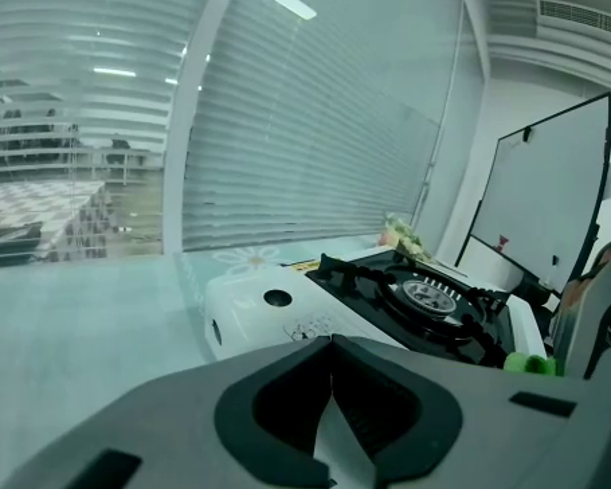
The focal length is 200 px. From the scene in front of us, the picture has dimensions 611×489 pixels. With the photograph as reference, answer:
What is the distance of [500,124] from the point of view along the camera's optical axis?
1.239 meters

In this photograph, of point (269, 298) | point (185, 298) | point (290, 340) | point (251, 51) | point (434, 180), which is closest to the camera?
point (290, 340)

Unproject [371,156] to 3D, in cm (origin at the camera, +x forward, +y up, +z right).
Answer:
(60.3, 28.7, 21.1)

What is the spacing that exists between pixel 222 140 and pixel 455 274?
678 mm

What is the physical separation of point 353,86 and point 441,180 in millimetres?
1020

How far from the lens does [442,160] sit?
102.0 centimetres

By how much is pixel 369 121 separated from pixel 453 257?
5.653 feet

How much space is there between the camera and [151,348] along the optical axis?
169 mm

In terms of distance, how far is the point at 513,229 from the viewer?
912 millimetres

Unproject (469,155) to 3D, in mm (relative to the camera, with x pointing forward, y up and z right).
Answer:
(1427, 821, 1498)

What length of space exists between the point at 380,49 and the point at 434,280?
0.653m

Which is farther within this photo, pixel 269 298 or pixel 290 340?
pixel 269 298

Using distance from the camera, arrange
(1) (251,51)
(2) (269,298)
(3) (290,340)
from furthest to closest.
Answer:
(1) (251,51) > (2) (269,298) > (3) (290,340)

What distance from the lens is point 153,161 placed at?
10.81 inches

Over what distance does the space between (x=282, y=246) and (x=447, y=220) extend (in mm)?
1826

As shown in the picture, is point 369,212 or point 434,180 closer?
point 369,212

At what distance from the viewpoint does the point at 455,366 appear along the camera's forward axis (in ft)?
0.189

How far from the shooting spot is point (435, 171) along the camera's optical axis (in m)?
1.001

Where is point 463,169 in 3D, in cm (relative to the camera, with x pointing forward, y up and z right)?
(144.4, 66.8, 141.7)

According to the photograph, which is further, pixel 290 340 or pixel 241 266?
pixel 241 266

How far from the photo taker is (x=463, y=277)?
505 millimetres

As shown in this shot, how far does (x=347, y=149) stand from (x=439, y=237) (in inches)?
62.87

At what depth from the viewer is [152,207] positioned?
0.972 ft
